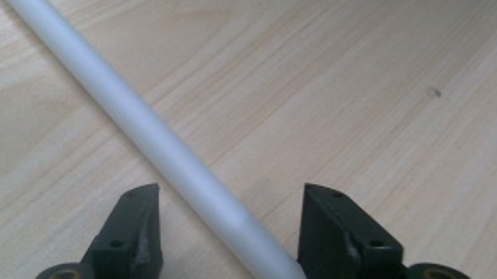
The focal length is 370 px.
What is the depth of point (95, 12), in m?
0.150
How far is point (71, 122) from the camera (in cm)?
12.7
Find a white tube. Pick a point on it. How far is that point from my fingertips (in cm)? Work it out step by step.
Where the fingertips would meet: pixel (227, 215), depth ≈ 11.4 cm
White tube: pixel (218, 208), depth ≈ 11.7 cm
Ahead = object depth - fingertip depth = 11.7 - 11.4 = 0.3 cm
Right of the fingertips ≈ -0.2 cm
Down from the fingertips ≈ -0.2 cm
Distance = sqrt(ahead^2 + right^2 + down^2) = sqrt(0.3^2 + (-0.2)^2 + (-0.2)^2) = 0.4 cm
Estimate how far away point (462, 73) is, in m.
0.164
